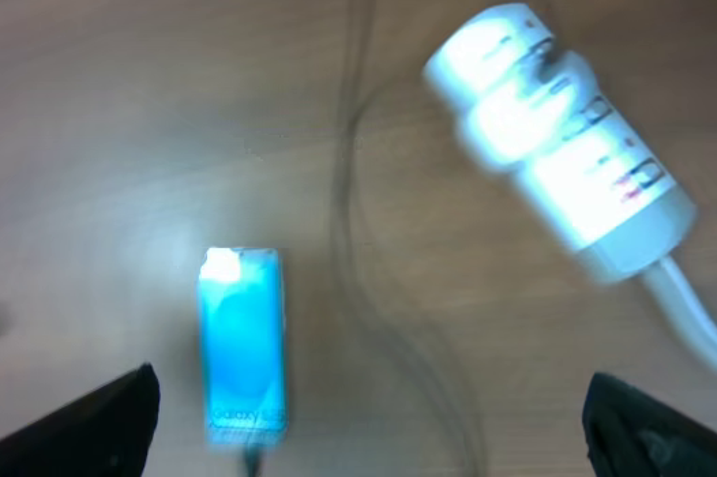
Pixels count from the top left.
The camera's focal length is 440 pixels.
[INFO] physical length of the phone (millimeters): 158
